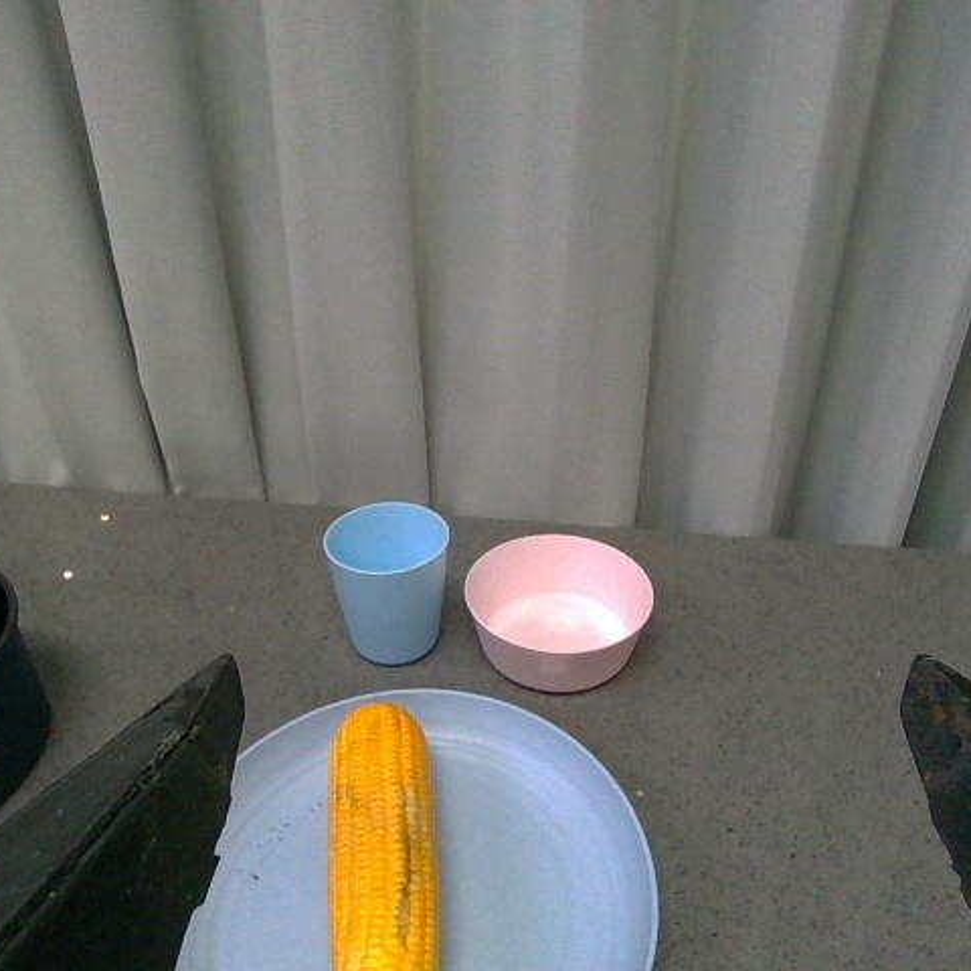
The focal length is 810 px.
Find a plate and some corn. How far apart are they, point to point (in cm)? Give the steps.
Plate: at (545, 858), depth ≈ 39.1 cm
Corn: at (383, 878), depth ≈ 33.2 cm
Difference across the image ≈ 7.3 cm
Depth difference = 39.1 - 33.2 = 5.9 cm
Distance = sqrt(difference across the image^2 + depth difference^2) = sqrt(7.3^2 + 5.9^2) = 9.4 cm
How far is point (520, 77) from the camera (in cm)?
50.0
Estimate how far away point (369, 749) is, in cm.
39.1
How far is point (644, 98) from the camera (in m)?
0.51
